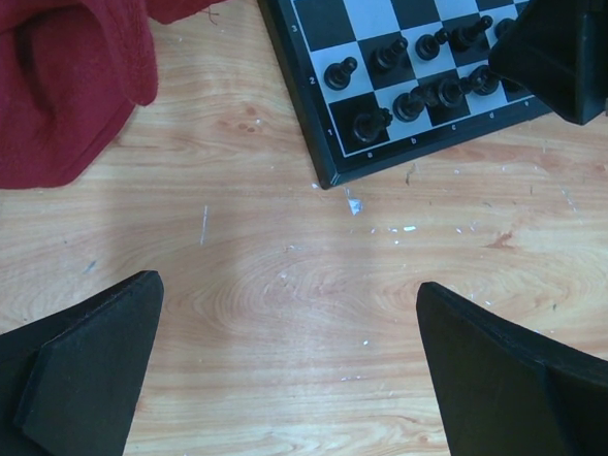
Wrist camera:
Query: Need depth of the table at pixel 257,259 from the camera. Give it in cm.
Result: 26.1cm
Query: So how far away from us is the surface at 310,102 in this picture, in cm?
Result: 25.9cm
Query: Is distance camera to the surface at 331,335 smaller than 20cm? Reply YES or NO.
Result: NO
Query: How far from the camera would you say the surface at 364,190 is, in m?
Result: 0.285m
